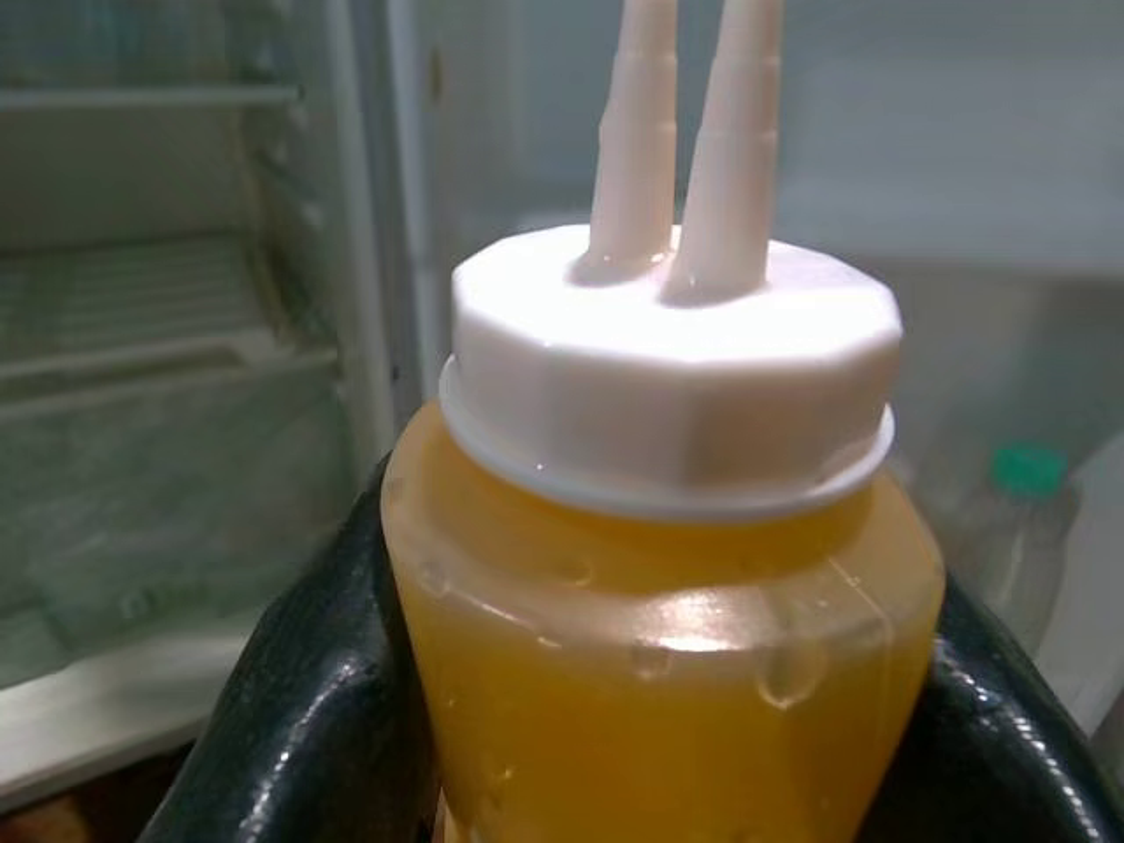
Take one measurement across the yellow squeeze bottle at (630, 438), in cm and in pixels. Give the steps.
Real span ≈ 4.6 cm
Edge pixels: (385, 480), (888, 395)
Span in the image = √((888 − 385)² + (480 − 395)²) = 510 px
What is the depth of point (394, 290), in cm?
40.2
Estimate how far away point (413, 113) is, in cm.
29.2
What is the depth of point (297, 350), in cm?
50.3
